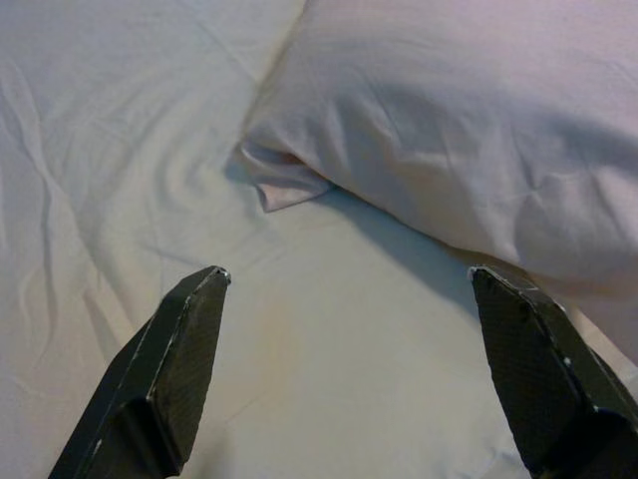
Range to pixel x=161, y=36?
[1] 376 mm [2] 571 mm

[2] 571 mm

Now determine: pixel x=209, y=22 or pixel x=319, y=390, which is farther from the camera?
[1] pixel x=209, y=22 [2] pixel x=319, y=390

[1] pixel x=209, y=22

Pixel x=319, y=390 to pixel x=161, y=36, how far?
[1] 3153 mm [2] 534 mm [3] 1745 mm [4] 965 mm

[2] 534 mm

Which is the more distant of pixel x=306, y=175 and pixel x=370, y=85?
[1] pixel x=370, y=85 [2] pixel x=306, y=175

[2] pixel x=306, y=175

i need the depth for pixel x=218, y=112
[1] 469 mm [2] 854 mm

[1] 469 mm

How far away from the viewer does pixel x=394, y=193 sit?
[1] 337 mm [2] 149 mm [3] 506 mm [4] 224 mm

[1] 337 mm

Distance from pixel x=394, y=193 to pixel x=218, y=112?
[1] 248 mm [2] 114 mm

[1] 248 mm

Work out how far pixel x=209, y=22 is from pixel x=306, y=175.
[1] 361 mm [2] 231 mm

[1] 361 mm

